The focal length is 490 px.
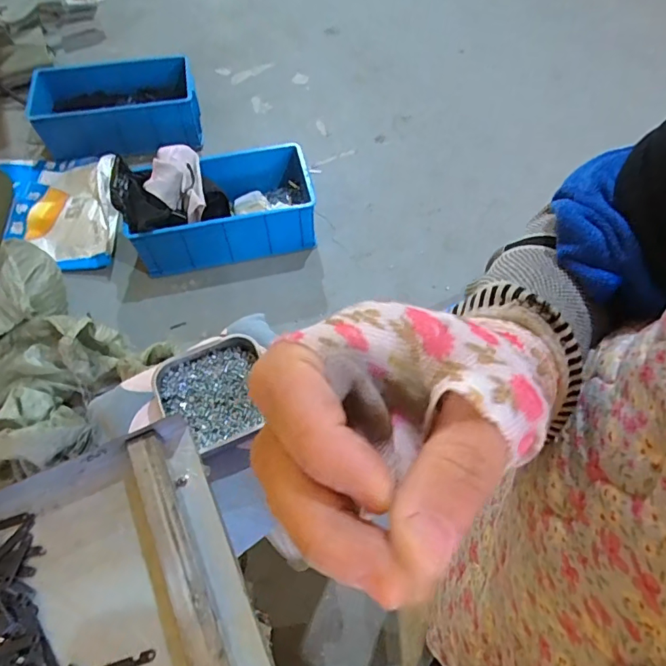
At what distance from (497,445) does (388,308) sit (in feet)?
0.173

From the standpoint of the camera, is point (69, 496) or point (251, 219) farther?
point (251, 219)

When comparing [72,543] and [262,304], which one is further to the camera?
[262,304]

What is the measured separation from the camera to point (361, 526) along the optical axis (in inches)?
4.65

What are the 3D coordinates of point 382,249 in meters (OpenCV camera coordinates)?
(0.174, -0.290, 1.705)

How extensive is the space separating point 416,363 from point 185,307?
149.4 cm

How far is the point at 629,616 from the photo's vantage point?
0.599ft

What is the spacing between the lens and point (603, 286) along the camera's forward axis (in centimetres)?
25.0

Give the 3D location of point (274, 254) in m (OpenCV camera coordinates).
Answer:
(-0.200, -0.267, 1.665)

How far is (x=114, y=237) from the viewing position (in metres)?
1.657

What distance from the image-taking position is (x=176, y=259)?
159.0 centimetres

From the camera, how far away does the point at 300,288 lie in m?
1.656

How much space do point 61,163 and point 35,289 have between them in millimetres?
722

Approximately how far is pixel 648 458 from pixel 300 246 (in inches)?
61.04

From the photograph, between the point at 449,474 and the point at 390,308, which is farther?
the point at 390,308

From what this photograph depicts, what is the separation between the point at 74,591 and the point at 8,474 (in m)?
0.988

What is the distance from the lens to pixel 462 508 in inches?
4.67

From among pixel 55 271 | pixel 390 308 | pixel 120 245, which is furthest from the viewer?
pixel 120 245

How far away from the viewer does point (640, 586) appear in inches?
7.00

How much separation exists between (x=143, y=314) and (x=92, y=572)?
1.167 metres

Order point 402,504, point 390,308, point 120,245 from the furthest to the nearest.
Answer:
point 120,245
point 390,308
point 402,504

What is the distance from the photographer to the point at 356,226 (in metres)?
1.784

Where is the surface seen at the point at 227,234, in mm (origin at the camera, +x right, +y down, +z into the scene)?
(-332, -309, 1537)
